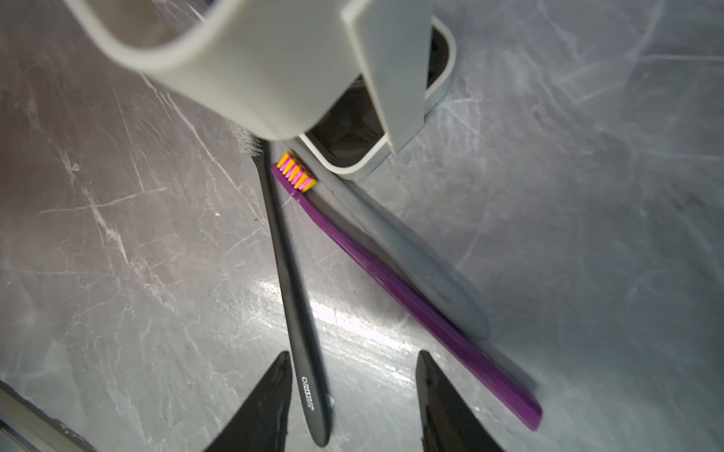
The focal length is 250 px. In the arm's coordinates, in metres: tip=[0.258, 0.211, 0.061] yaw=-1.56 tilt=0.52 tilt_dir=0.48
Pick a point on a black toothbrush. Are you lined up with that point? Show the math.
Black toothbrush: pixel (300, 322)
Going straight down, the gripper lands at: (377, 315)
Offset right in the image ~ -0.045 m
Offset up in the image ~ -0.007 m
Image right, in the arm's axes = (cos(yaw), sin(yaw)) = (cos(-1.56), sin(-1.56)) = (0.011, -1.000)
Image up, in the arm's axes = (-sin(yaw), cos(yaw)) = (1.000, 0.011)
Move = offset right * image right + offset up * image up = -0.045 * (0.011, -1.000) + (-0.007) * (1.000, 0.011) = (-0.007, 0.045) m
New position = tip + move = (0.258, 0.211) + (-0.007, 0.045) = (0.251, 0.256) m
Distance to move = sqrt((-0.007)**2 + 0.045**2) = 0.046 m
Lined up (within 0.02 m)? 0.046 >= 0.02, so no
